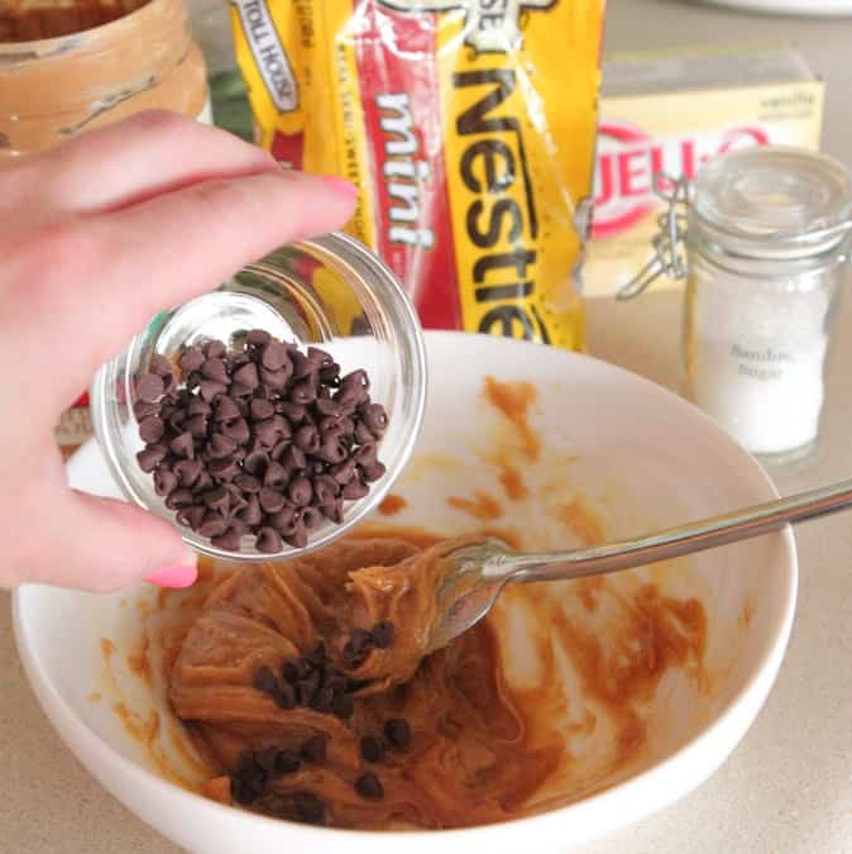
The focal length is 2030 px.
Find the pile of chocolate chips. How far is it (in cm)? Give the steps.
Pixel: (257, 440)
Edges: (140, 425), (376, 453)
Size in pixels = sqrt((376 - 140)^2 + (453 - 425)^2) = 238 px
Actual size: about 6.0 cm
Distance from the camera = focal length * actual size / size in pixels = 2030 * 6.0 / 238 = 51.2 cm
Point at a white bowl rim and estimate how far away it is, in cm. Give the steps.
Pixel: (511, 825)
Edges: (87, 768), (789, 635)
Size in pixels = sqrt((789 - 87)^2 + (768 - 635)^2) = 714 px
Actual size: about 16.3 cm
Distance from the camera = focal length * actual size / size in pixels = 2030 * 16.3 / 714 = 46.3 cm
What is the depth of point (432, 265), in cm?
64.1
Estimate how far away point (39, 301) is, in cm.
42.3
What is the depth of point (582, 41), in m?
0.609
